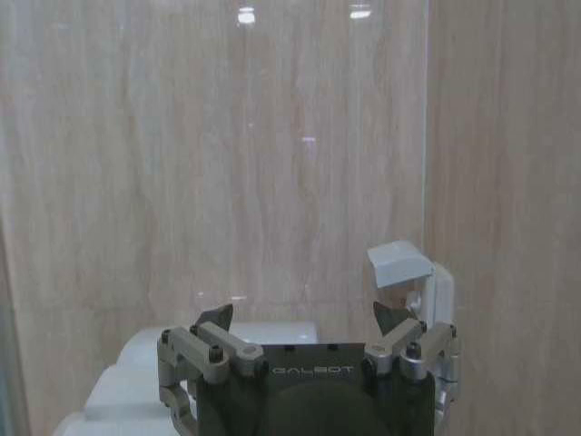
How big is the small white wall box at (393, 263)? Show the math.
Physical size ~ 10.0 cm
Endpoints: (373, 269), (423, 255)
Apparent size = sqrt((423 - 373)**2 + (269 - 255)**2) = 52 px
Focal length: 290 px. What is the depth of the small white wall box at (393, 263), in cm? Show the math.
Depth = focal length * physical size / apparent size = 290 * 10.0 / 52 = 55.8 cm
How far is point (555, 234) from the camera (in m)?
0.344
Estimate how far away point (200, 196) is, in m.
0.715
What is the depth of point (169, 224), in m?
0.725
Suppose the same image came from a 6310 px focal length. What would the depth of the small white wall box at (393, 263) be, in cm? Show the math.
Depth = focal length * physical size / apparent size = 6310 * 10.0 / 52 = 1213.5 cm
